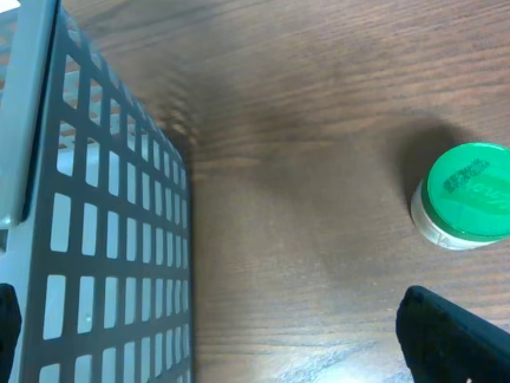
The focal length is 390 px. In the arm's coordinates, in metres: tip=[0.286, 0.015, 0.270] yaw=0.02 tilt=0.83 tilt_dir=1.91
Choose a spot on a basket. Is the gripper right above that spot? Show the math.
Basket: at (8, 177)
Going straight down, the gripper lands at: (306, 301)
Gap right in the picture ≈ -0.071 m
Gap up in the picture ≈ 0.040 m
Picture right, in the arm's axes = (cos(yaw), sin(yaw)) = (cos(0.02), sin(0.02)) = (1.000, 0.020)
Picture up, in the arm's axes = (-sin(yaw), cos(yaw)) = (-0.020, 1.000)
Move = gap right · picture right + gap up · picture up = -0.071 · (1.000, 0.020) + 0.040 · (-0.020, 1.000) = (-0.072, 0.039) m
Goal = tip + move = (0.286, 0.015) + (-0.072, 0.039) = (0.214, 0.054) m
Distance to move = √((-0.072)² + 0.039²) = 0.082 m
Lined up (within 0.02 m)? 0.082 ≥ 0.02, so no
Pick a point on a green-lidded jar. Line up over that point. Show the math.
Green-lidded jar: at (478, 195)
Going straight down, the gripper lands at: (306, 301)
Gap right in the picture ≈ 0.122 m
Gap up in the picture ≈ 0.067 m
Picture right, in the arm's axes = (cos(yaw), sin(yaw)) = (cos(0.02), sin(0.02)) = (1.000, 0.020)
Picture up, in the arm's axes = (-sin(yaw), cos(yaw)) = (-0.020, 1.000)
Move = gap right · picture right + gap up · picture up = 0.122 · (1.000, 0.020) + 0.067 · (-0.020, 1.000) = (0.121, 0.069) m
Goal = tip + move = (0.286, 0.015) + (0.121, 0.069) = (0.407, 0.084) m
Distance to move = √(0.121² + 0.069²) = 0.139 m
Already lined up (within 0.02 m)? 0.139 ≥ 0.02, so no
